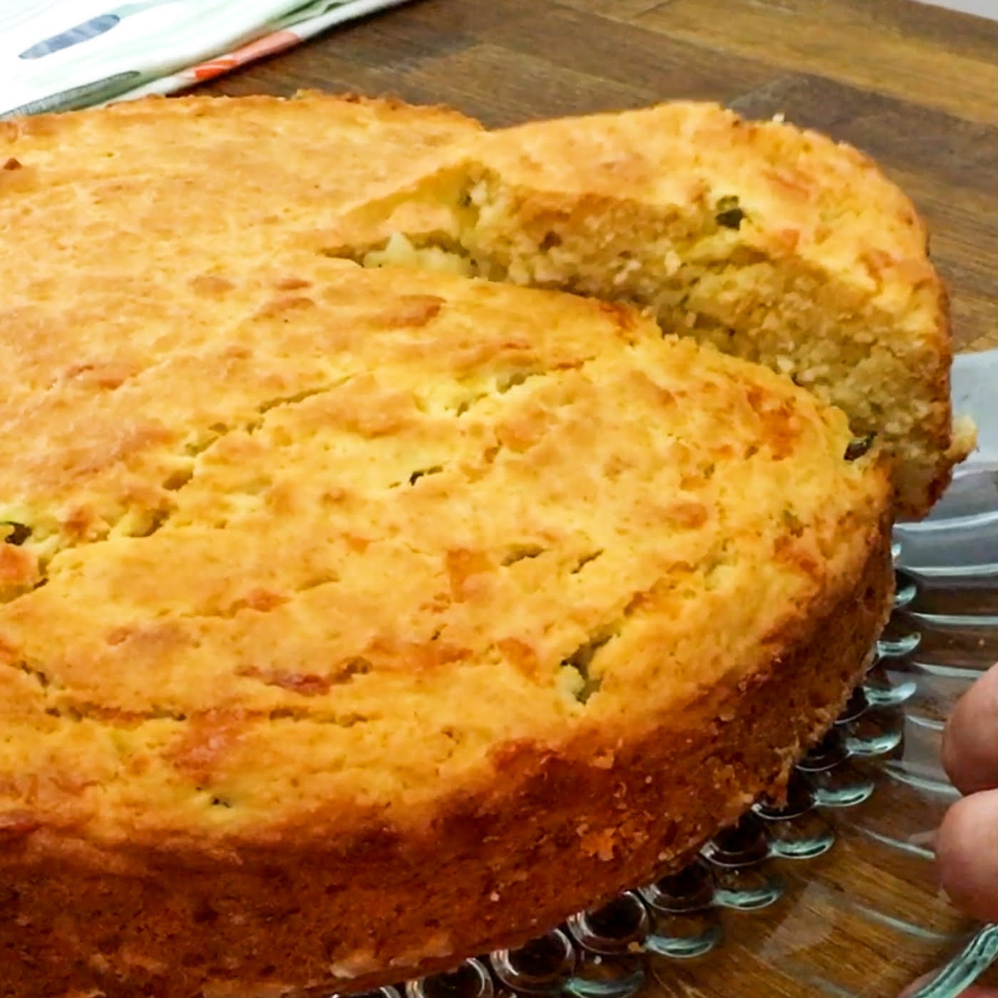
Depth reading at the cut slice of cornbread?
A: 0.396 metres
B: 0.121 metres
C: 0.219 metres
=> A
